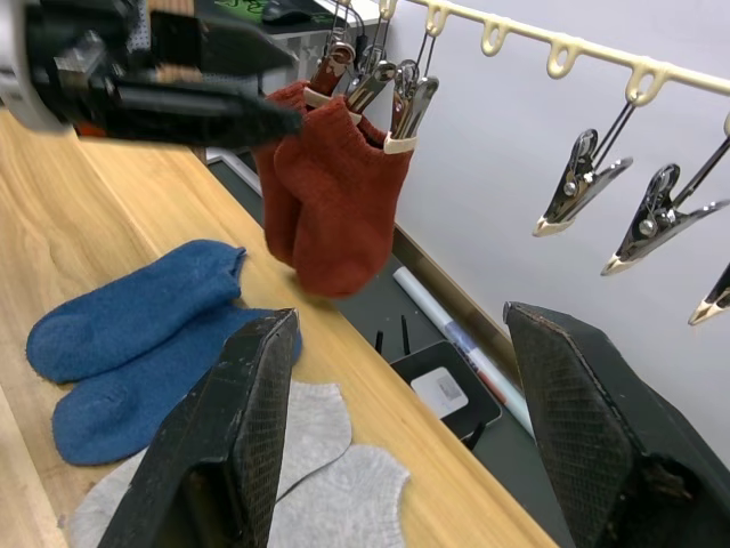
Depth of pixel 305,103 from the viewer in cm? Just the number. 31.5
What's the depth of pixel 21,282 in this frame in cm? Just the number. 39.5
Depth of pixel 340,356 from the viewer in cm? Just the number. 40.3
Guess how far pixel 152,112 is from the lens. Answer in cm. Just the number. 18.8
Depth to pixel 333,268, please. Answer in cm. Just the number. 39.6
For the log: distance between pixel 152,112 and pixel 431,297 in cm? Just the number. 111.9
